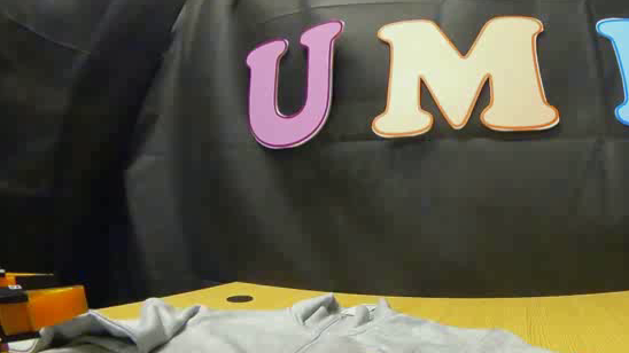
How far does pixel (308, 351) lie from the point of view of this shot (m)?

In this image, the depth of pixel (308, 351) is roughly 0.372 meters.

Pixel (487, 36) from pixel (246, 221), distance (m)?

Measured point to point, pixel (487, 36) and pixel (246, 221) are 0.709 meters apart.

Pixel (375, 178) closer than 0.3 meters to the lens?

No.

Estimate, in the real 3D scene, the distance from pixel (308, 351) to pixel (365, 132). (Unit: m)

The straight-line distance between pixel (308, 351) and pixel (365, 132) is 0.500 meters.

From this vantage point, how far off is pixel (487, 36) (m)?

Pixel (487, 36) has a depth from the camera of 0.647 meters.

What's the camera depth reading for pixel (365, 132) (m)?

The z-distance from the camera to pixel (365, 132) is 0.739 meters.

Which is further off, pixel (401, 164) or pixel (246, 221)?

Checking pixel (401, 164) against pixel (246, 221), the farther from the camera turns out to be pixel (246, 221).

